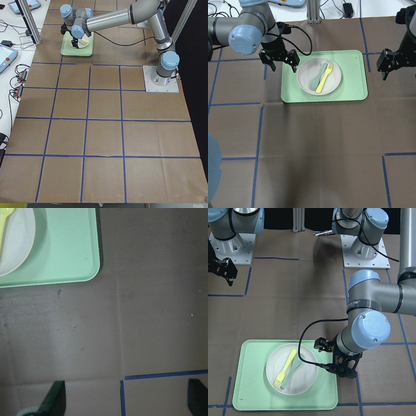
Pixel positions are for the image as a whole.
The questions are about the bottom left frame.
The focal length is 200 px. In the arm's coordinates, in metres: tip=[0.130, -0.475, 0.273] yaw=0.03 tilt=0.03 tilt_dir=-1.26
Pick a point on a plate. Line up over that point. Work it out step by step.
Plate: at (14, 247)
Where the gripper would land: (115, 321)
Error right in the picture: about -0.198 m
Error up in the picture: about 0.156 m
Picture right, in the arm's axes = (cos(yaw), sin(yaw)) = (cos(0.03), sin(0.03)) = (1.000, 0.030)
Picture up, in the arm's axes = (-sin(yaw), cos(yaw)) = (-0.030, 1.000)
Move = error right * picture right + error up * picture up = -0.198 * (1.000, 0.030) + 0.156 * (-0.030, 1.000) = (-0.203, 0.150) m
Goal = tip + move = (0.130, -0.475) + (-0.203, 0.150) = (-0.073, -0.325) m
Length of the move = sqrt((-0.203)^2 + 0.150^2) = 0.252 m
Lined up before the move (within 0.02 m)? 0.252 >= 0.02, so no
